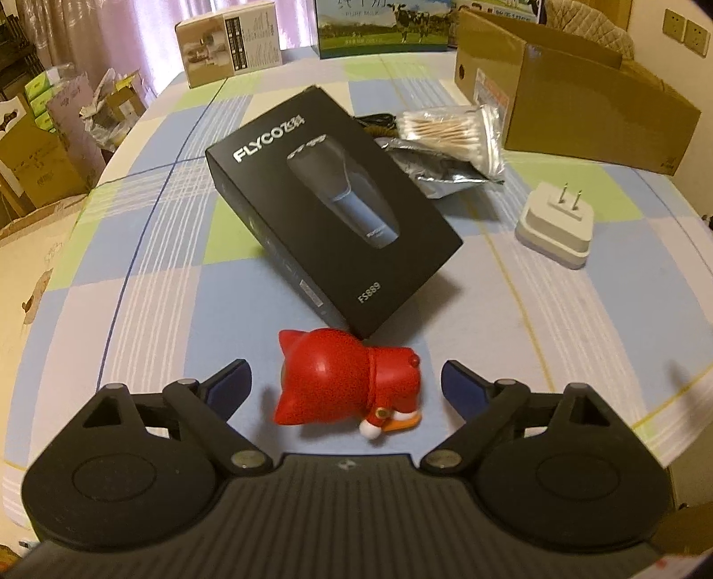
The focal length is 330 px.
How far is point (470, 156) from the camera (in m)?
0.260
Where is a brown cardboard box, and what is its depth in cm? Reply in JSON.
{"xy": [565, 95], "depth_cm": 25.1}
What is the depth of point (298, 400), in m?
0.138
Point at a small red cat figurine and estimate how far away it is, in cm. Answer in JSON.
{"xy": [335, 378], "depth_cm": 14.0}
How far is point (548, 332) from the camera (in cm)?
18.9
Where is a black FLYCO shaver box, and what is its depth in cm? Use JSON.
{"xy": [345, 226], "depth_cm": 16.1}
